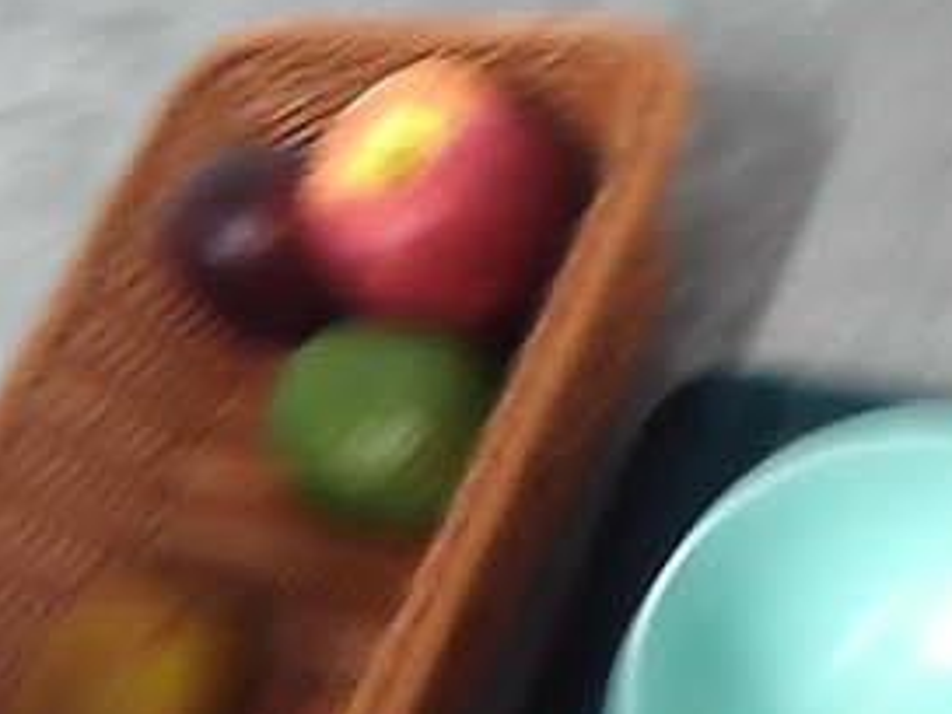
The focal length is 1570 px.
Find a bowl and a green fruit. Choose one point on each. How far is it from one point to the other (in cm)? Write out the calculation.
Bowl: at (894, 708), depth ≈ 37.8 cm
Green fruit: at (379, 404), depth ≈ 41.7 cm
Offset in the image plane ≈ 15.2 cm
Depth offset = 41.7 - 37.8 = 3.9 cm
Straight-line distance = sqrt(offset in the image plane^2 + depth offset^2) = sqrt(15.2^2 + 3.9^2) = 15.7 cm
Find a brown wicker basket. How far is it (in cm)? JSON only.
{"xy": [117, 453], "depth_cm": 49.7}
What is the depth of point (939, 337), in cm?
43.1
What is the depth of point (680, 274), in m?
0.48
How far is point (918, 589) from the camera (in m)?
0.38
